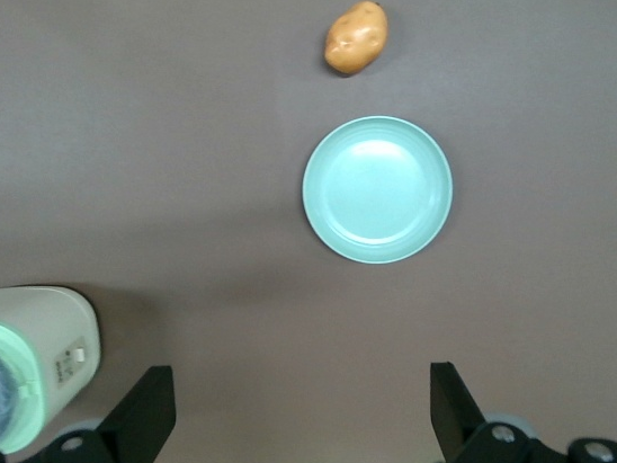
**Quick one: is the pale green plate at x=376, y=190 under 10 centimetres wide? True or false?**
False.

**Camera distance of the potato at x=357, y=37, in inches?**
20.5 inches.

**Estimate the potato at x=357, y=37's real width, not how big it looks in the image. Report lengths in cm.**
9.1 centimetres.

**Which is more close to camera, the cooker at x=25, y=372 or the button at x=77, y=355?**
The cooker.

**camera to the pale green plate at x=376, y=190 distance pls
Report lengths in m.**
0.591 metres.

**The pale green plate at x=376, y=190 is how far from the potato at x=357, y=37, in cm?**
19.7 centimetres.

